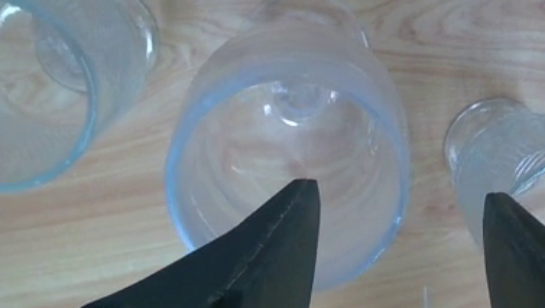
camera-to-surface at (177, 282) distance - 91 mm.
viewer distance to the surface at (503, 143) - 266 mm.
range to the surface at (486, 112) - 315 mm.
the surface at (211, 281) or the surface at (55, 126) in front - The surface at (211, 281).
